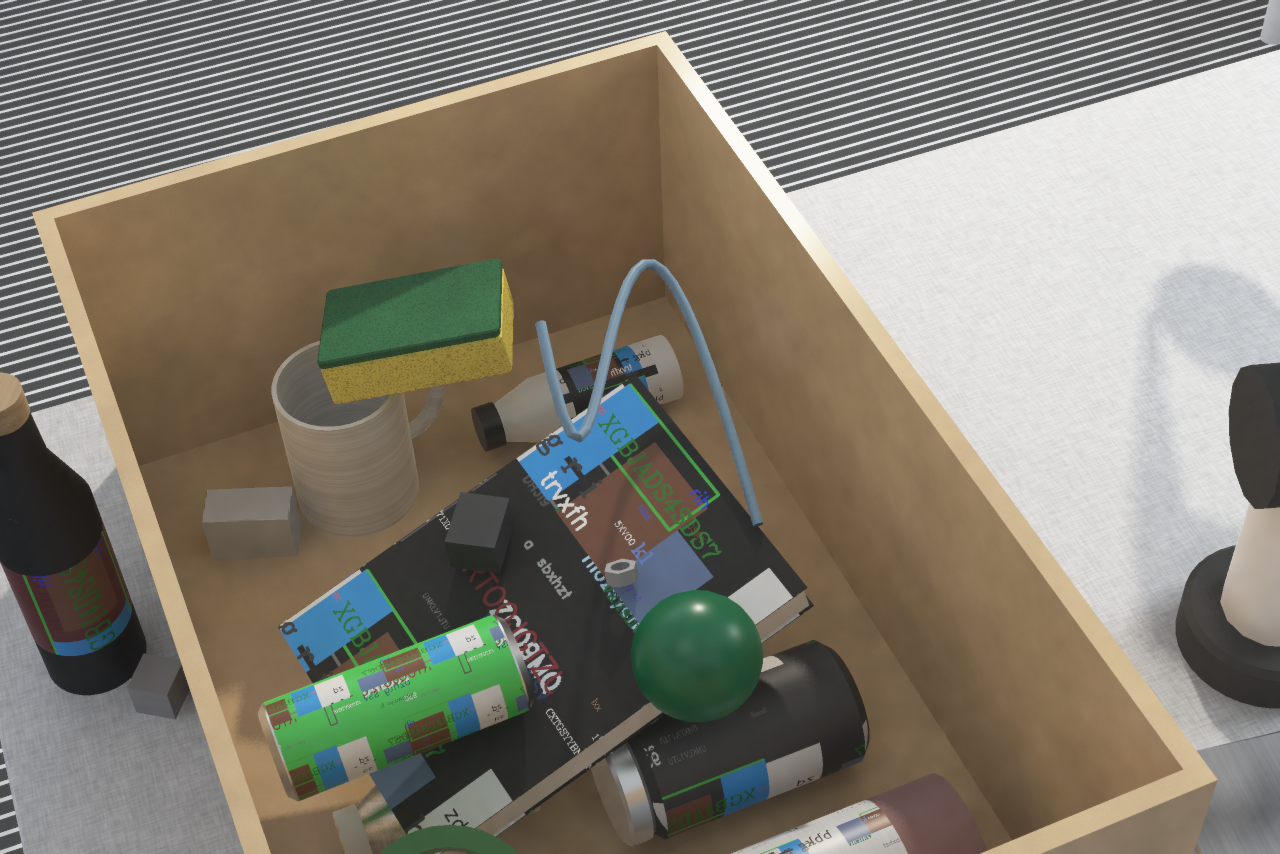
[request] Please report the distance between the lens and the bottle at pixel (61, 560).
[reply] 1091 mm
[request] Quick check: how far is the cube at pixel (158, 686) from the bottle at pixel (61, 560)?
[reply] 106 mm
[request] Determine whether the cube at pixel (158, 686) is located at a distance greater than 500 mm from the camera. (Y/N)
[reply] Y
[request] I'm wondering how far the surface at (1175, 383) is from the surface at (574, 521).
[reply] 466 mm
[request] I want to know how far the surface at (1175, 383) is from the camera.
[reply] 1322 mm
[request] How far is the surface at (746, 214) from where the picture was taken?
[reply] 1174 mm
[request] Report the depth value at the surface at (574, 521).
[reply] 1088 mm
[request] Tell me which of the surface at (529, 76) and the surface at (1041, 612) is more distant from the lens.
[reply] the surface at (529, 76)
